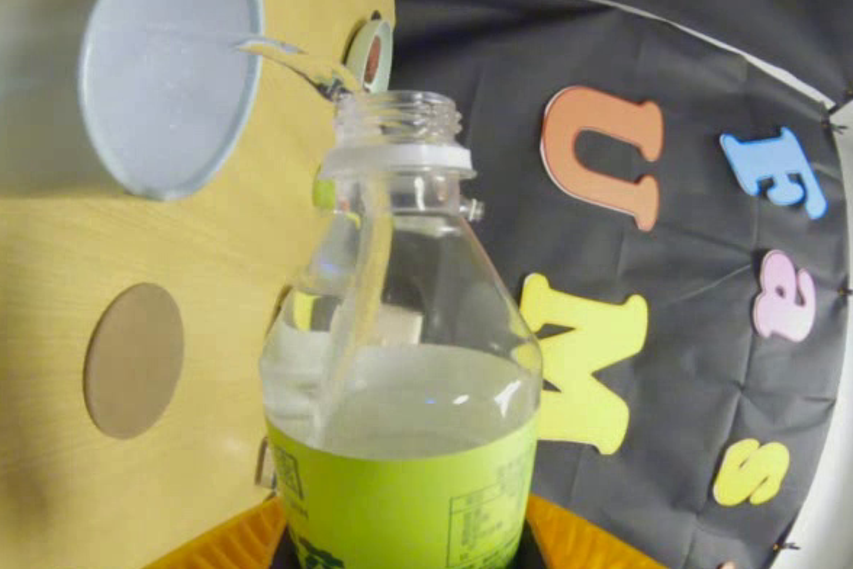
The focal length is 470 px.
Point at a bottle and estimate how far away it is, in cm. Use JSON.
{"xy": [398, 359], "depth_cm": 8.7}
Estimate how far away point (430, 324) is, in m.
0.089
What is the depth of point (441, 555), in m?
0.086
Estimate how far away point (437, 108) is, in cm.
9.3
